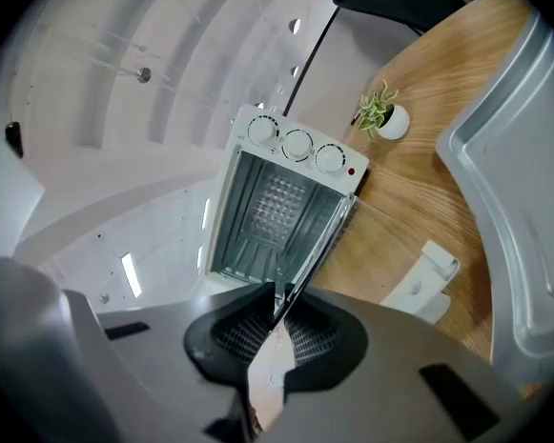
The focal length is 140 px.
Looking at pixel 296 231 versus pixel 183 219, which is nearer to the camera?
pixel 296 231

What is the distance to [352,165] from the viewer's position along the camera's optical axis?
0.224 meters

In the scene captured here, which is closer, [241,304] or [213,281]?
[241,304]

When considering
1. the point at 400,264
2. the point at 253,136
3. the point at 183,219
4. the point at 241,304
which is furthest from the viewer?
the point at 183,219

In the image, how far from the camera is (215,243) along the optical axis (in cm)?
31.8

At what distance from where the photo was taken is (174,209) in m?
3.620

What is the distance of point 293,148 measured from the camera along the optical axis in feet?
0.716

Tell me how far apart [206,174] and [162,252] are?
10.067ft

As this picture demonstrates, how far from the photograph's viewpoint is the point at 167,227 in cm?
355.8

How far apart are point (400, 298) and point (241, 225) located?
520 mm

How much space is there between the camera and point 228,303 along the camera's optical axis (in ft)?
0.233

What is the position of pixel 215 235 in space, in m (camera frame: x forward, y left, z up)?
(0.304, 0.137, -0.032)

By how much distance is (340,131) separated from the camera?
0.453m

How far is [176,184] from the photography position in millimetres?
1620

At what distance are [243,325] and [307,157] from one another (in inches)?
9.40

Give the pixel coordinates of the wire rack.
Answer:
(283, 264)

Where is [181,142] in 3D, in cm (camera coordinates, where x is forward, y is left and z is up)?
(284.6, 234.2, 189.4)

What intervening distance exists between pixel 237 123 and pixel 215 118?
180.93 inches
